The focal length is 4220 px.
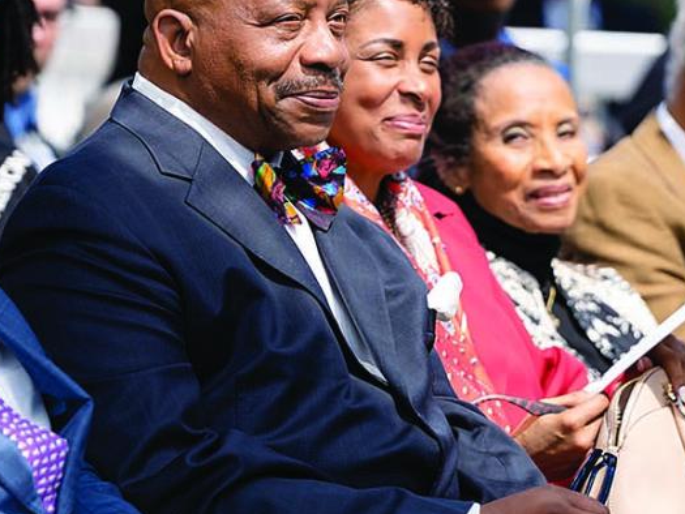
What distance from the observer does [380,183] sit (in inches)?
396

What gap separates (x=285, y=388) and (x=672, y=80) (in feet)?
15.6

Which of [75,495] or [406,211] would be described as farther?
[406,211]

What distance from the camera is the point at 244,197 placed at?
8162 mm

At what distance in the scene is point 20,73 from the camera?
1114cm

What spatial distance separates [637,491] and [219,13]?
1480 mm

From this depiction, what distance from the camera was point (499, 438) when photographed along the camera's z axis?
8.62 meters

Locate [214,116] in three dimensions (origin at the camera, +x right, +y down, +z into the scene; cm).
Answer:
(-26, -28, 843)

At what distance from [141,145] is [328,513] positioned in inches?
42.4

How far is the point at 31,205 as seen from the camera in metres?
8.01

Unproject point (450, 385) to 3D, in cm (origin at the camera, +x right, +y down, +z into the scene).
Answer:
(23, 27, 897)

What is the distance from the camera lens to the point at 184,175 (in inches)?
319

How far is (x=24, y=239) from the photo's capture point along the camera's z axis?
314 inches

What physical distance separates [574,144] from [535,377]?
1.15 meters

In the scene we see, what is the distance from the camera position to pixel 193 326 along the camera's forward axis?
7.81 meters

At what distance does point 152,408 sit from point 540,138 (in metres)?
3.51

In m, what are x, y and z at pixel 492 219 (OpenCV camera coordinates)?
(0.39, -0.10, 10.90)

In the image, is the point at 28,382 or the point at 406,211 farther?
the point at 406,211

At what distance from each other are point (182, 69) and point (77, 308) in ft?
2.85

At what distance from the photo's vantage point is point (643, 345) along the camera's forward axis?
8.62m
